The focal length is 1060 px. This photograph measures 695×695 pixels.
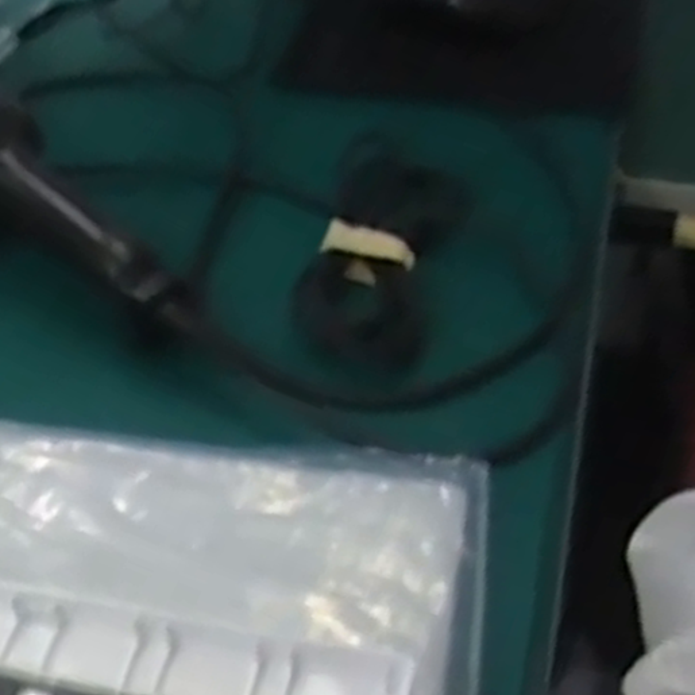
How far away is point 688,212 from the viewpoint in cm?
61.1

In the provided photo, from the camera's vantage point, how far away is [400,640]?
1.166 feet

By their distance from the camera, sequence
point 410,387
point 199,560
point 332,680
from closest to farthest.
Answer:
point 332,680
point 199,560
point 410,387

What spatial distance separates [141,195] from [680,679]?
37.0cm

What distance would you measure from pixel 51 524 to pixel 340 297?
0.17m

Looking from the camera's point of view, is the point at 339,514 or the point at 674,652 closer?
the point at 674,652

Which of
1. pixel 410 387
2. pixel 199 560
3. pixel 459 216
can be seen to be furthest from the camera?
pixel 459 216

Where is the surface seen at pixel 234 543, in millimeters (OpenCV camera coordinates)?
(-41, 71, 386)

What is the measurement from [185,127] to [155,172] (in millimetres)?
38

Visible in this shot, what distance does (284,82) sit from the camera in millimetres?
631

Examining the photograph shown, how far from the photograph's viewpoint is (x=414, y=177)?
554mm

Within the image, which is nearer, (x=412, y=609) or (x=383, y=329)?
(x=412, y=609)

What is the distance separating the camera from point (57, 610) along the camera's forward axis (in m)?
0.35

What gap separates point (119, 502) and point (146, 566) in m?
0.03

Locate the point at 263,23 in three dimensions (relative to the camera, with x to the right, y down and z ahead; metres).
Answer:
(-0.053, -0.206, 0.675)

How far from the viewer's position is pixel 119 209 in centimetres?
55.8

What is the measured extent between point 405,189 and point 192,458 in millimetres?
203

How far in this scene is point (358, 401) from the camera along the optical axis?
0.46 metres

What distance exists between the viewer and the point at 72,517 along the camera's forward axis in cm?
39.4

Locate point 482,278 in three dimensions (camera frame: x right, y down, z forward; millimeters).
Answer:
(61, -32, 493)

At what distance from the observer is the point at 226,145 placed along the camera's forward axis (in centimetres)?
57.6

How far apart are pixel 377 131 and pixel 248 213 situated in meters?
0.09

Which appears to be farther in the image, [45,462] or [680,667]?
[45,462]
